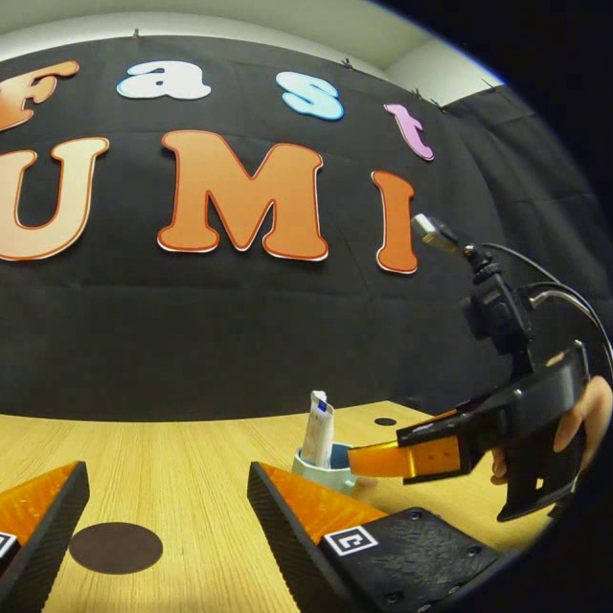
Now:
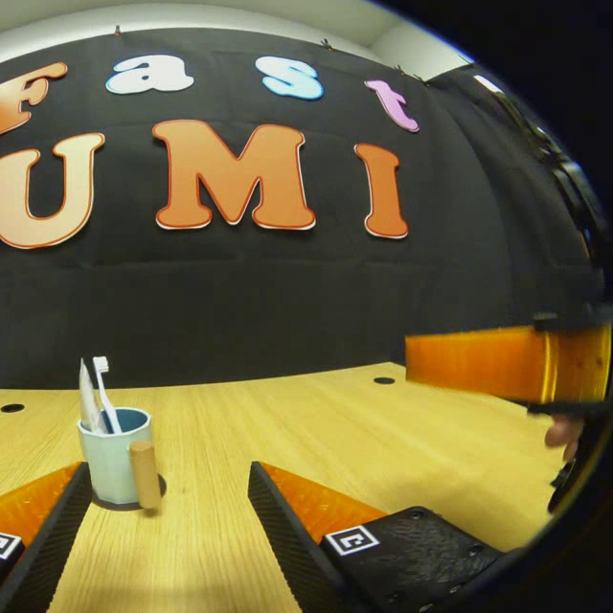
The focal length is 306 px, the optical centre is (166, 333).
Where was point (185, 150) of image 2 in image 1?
[196, 164]
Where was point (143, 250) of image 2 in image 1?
[139, 272]
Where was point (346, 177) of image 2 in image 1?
[360, 206]
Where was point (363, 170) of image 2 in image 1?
[378, 198]
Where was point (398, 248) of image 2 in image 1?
[408, 285]
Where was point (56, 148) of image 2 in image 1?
[55, 151]
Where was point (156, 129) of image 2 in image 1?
[166, 139]
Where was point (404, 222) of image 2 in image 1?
[415, 257]
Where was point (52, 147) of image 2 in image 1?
[50, 150]
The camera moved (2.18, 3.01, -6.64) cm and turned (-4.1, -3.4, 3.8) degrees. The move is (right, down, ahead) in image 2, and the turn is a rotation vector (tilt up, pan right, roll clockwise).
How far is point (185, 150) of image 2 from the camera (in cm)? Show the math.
Match in image 1: (196, 164)
Lens distortion: too large to triangulate
Estimated depth: about 58.5 cm
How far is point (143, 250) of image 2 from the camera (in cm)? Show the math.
Match in image 1: (139, 272)
Lens distortion: too large to triangulate
Estimated depth: about 64.8 cm
